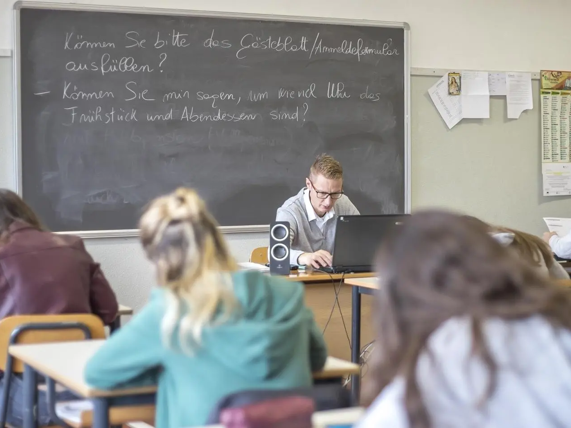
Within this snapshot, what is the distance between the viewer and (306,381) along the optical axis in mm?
1983

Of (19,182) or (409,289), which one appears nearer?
(409,289)

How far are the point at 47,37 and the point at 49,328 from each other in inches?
105

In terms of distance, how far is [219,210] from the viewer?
5.36 meters

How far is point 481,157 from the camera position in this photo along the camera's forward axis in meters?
6.06

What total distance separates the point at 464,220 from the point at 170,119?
13.7 feet

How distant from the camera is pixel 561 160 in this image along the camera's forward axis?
6.29 meters

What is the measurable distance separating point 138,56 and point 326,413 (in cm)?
370

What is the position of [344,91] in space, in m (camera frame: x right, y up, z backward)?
(0.40, 0.83, -5.61)

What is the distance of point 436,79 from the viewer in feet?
19.2

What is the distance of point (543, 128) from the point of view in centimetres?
620

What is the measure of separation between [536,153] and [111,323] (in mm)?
3967

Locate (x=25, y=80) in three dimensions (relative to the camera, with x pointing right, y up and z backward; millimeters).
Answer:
(-1505, 772, -4834)

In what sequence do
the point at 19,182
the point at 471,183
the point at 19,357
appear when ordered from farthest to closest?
the point at 471,183
the point at 19,182
the point at 19,357

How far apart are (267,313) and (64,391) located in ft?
3.93

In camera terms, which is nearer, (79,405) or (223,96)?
(79,405)

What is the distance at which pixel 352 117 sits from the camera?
5635 millimetres

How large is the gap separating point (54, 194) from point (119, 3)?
1216mm

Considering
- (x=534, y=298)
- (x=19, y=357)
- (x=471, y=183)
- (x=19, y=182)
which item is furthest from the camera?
(x=471, y=183)

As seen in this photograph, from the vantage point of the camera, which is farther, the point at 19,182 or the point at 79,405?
the point at 19,182

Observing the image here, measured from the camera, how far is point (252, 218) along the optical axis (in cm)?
544

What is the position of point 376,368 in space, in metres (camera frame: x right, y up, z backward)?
(0.13, -0.23, -1.22)

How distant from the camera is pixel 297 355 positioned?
1964 millimetres
